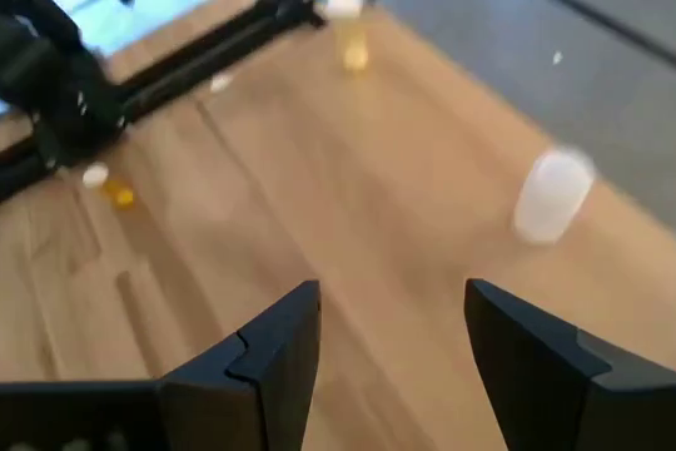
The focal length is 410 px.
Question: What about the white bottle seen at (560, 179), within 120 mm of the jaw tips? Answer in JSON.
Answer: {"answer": false}

